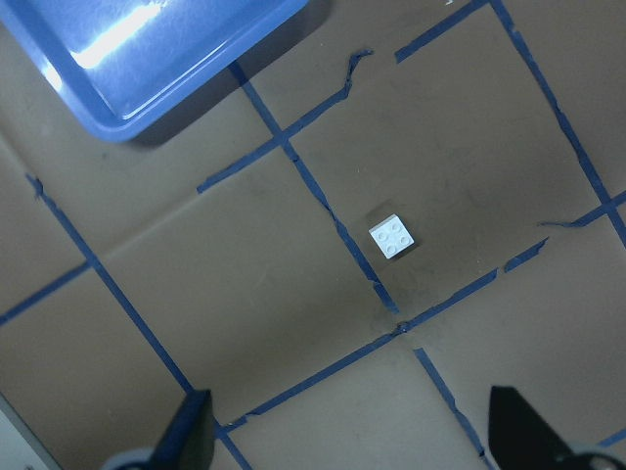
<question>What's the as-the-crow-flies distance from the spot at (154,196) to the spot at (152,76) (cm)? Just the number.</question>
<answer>11.8</answer>
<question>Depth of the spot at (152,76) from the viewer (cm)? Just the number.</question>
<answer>44.7</answer>
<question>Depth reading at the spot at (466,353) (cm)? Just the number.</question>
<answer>48.7</answer>
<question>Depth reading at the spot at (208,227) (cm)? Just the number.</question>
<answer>47.2</answer>
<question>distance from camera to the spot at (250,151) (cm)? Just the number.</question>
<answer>45.6</answer>
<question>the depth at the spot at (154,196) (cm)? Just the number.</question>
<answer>46.8</answer>
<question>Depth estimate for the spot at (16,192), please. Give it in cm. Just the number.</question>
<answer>47.4</answer>
